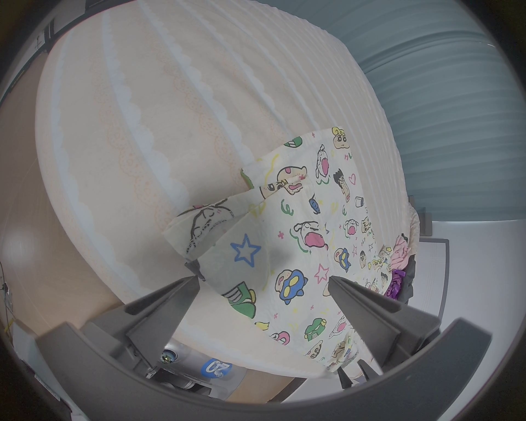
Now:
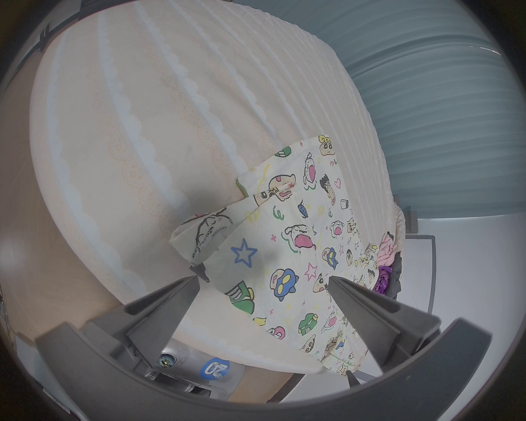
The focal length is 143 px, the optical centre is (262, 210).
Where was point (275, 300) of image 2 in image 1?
[281, 303]
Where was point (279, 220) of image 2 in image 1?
[288, 215]
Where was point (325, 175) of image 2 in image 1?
[338, 170]
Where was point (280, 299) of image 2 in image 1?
[286, 303]
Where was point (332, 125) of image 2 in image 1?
[345, 118]
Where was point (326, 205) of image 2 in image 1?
[340, 202]
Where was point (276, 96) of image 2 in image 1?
[285, 86]
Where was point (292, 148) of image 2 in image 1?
[303, 138]
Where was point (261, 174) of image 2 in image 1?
[269, 165]
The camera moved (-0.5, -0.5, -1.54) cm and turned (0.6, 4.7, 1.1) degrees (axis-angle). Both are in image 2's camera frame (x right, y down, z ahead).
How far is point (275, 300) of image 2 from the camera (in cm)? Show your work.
Same point in image 1: (281, 303)
Lens distortion: too large to triangulate
Estimated depth ≈ 15.6 cm
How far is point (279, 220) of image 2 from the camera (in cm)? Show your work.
Same point in image 1: (288, 215)
Lens distortion: small
Without the rotation = (288, 215) rotated by (-0.6, -4.7, -1.1) degrees = (276, 216)
Shift in y = 216 - 220 = -4 px, too small to triangulate
Estimated depth ≈ 16.6 cm
